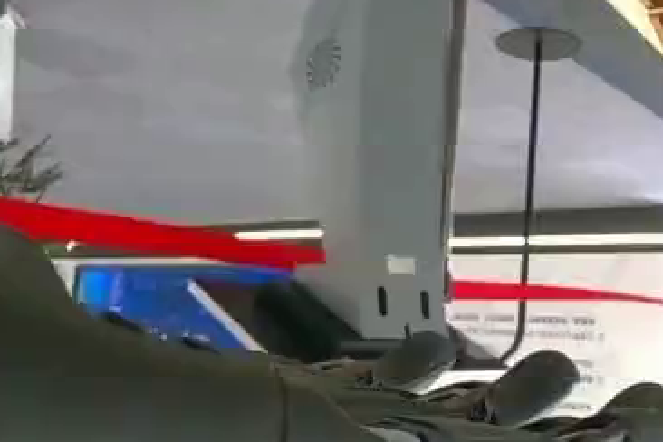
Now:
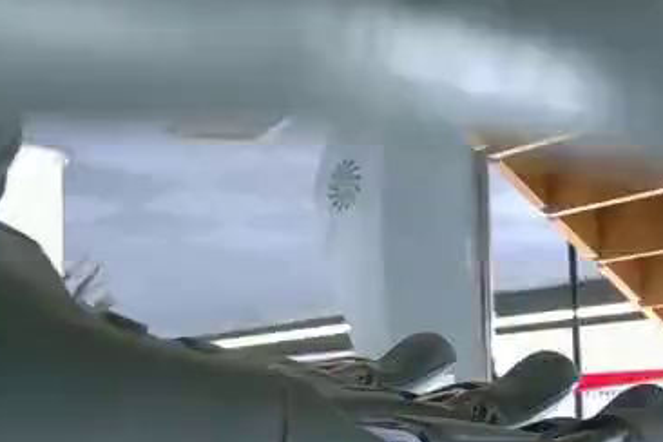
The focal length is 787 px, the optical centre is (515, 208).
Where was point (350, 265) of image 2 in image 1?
[322, 143]
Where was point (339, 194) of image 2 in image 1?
[316, 72]
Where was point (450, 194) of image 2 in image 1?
[426, 89]
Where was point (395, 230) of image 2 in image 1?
[371, 115]
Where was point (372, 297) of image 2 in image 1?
[342, 176]
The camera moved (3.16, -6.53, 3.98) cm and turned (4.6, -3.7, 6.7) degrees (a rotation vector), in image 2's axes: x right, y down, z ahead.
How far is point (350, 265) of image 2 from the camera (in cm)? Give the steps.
Match in image 1: (322, 143)
Lens distortion: small
With the camera's turn undone = (322, 143) rotated by (-4.6, 3.7, -6.7) degrees = (373, 226)
Shift in y = 226 − 265 = -39 px
Pixels from centre = 226 − 208 = 18 px
Depth = (focal length × move down − pixels from centre × move ahead) / shift = (787 × (-6.53) − 18 × 3.98) / (-39) = (-5139.11 − 71.64) / (-39) = -5210.75 / (-39) = 133.6 cm
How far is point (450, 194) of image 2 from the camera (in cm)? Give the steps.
Match in image 1: (426, 89)
Lens distortion: small
With the camera's turn undone = (426, 89) rotated by (-4.6, 3.7, -6.7) degrees = (468, 161)
Shift in y = 161 − 194 = -33 px
Pixels from centre = 161 − 208 = -47 px
Depth = (focal length × move down − pixels from centre × move ahead) / shift = (787 × (-6.53) − (-47) × 3.98) / (-33) = (-5139.11 − (-187.06)) / (-33) = -4952.05 / (-33) = 150.1 cm
